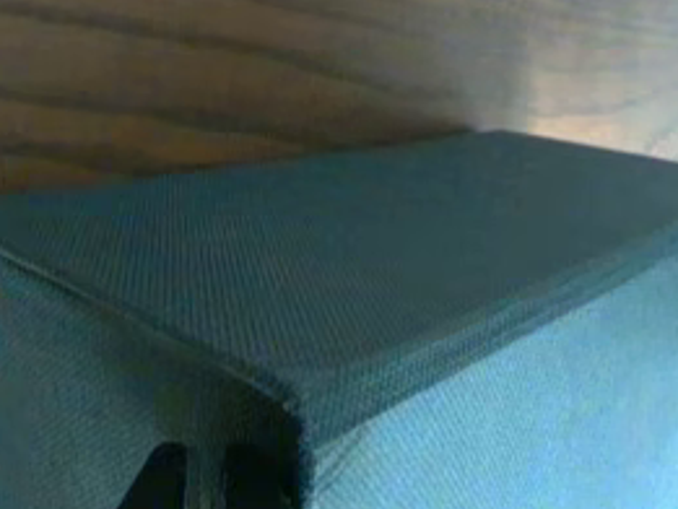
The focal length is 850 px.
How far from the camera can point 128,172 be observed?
0.535 ft

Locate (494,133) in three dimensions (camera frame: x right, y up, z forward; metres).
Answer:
(0.049, 0.039, 0.280)

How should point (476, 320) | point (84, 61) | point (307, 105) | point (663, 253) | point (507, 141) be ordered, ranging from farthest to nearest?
point (507, 141)
point (307, 105)
point (663, 253)
point (84, 61)
point (476, 320)

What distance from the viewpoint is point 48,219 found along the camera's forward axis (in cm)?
13.1

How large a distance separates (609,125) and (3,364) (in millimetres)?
322

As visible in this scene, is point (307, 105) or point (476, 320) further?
point (307, 105)

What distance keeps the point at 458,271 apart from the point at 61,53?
0.253ft

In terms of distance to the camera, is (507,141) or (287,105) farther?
(507,141)

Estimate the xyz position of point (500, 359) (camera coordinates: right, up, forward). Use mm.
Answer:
(21, -14, 122)

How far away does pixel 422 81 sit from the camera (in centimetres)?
24.5

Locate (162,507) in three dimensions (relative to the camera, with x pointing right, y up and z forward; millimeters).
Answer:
(-16, -23, 76)

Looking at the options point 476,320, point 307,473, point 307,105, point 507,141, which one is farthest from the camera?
point 507,141

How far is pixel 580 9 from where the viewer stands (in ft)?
1.07

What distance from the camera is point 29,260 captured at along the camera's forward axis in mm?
112

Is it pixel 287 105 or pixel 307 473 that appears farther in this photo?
pixel 287 105

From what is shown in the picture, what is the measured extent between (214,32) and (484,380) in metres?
0.09

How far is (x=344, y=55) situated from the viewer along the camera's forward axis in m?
0.21

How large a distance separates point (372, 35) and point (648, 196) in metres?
0.08

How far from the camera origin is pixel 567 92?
336 mm

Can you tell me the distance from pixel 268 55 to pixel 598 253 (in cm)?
8.0

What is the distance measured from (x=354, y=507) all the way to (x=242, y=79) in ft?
0.36

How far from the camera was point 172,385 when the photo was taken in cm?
9.8

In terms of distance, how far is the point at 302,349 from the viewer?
101 mm
